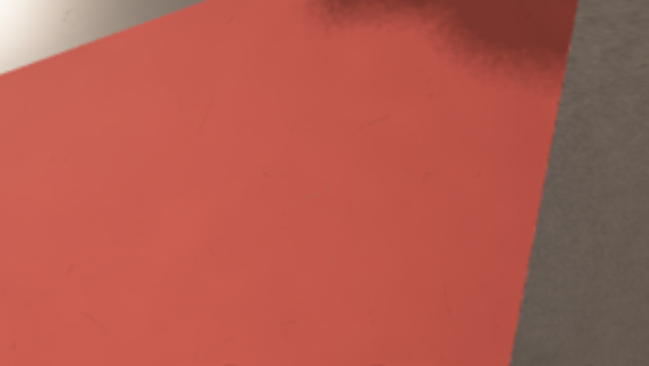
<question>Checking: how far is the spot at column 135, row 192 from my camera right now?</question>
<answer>About 32.7 centimetres.</answer>
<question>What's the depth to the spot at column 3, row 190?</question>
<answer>About 31.1 centimetres.</answer>
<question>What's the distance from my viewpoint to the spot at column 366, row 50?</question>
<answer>About 32.8 centimetres.</answer>
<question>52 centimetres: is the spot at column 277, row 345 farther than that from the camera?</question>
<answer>No.</answer>
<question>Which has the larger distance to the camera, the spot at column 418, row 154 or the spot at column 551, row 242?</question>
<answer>The spot at column 551, row 242.</answer>
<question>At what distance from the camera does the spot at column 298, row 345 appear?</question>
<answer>About 38.8 centimetres.</answer>
